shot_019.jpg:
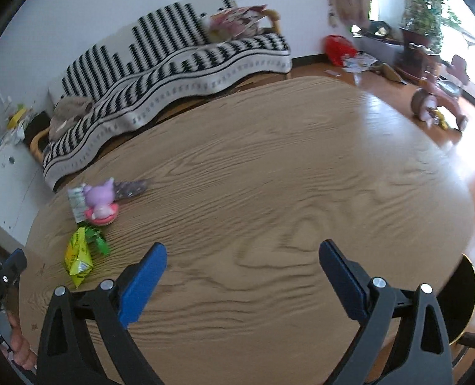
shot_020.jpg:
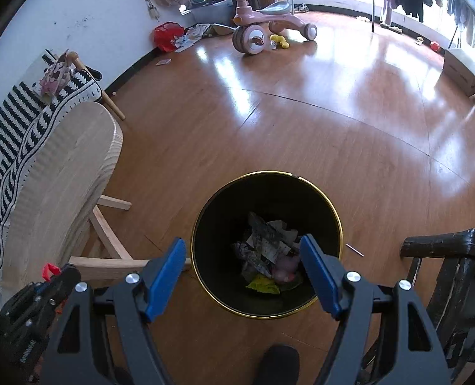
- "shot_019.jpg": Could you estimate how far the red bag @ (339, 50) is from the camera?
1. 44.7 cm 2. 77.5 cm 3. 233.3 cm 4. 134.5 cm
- 4
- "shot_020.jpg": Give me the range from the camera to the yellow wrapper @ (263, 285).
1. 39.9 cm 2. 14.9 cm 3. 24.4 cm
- 1
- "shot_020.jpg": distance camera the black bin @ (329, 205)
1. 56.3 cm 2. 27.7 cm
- 2
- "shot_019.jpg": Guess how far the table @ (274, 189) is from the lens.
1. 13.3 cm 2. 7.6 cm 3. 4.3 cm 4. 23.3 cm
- 4
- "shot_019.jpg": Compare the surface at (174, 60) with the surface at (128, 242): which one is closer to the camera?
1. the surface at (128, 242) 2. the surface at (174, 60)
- 1
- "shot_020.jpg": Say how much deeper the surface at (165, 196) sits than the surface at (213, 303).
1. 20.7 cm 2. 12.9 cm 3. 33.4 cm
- 1
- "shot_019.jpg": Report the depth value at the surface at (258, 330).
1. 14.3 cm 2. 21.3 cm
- 1
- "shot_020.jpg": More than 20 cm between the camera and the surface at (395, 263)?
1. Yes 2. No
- 1
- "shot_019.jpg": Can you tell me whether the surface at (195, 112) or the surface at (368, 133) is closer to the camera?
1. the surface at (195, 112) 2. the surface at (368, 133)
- 2
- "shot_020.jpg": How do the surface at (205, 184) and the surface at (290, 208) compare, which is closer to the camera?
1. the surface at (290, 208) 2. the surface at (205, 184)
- 1
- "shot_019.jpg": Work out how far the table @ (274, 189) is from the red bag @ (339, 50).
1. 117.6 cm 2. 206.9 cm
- 2
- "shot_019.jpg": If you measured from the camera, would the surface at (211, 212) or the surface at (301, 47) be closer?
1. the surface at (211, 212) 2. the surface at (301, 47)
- 1
